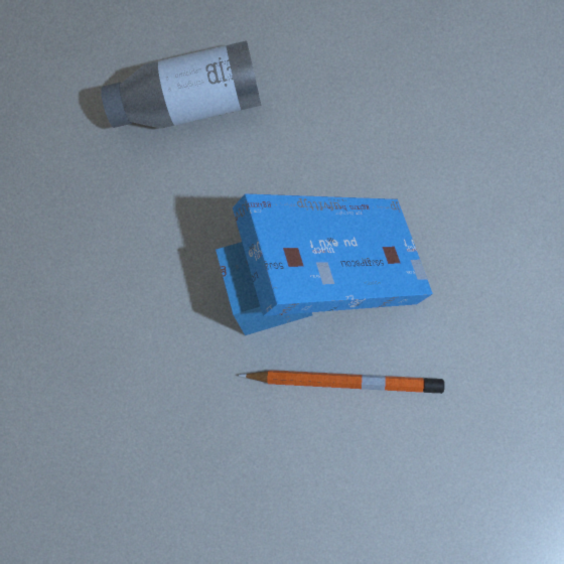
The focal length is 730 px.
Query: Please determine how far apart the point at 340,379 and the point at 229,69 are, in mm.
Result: 223 millimeters
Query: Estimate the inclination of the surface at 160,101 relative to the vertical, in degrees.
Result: 44 deg
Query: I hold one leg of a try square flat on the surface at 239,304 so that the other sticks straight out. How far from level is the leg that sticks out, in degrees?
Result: 90 deg
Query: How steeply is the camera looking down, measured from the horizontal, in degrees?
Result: 70 deg
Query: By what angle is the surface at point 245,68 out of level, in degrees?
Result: 25 deg
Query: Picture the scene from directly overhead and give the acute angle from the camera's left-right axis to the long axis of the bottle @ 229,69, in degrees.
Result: 11 deg
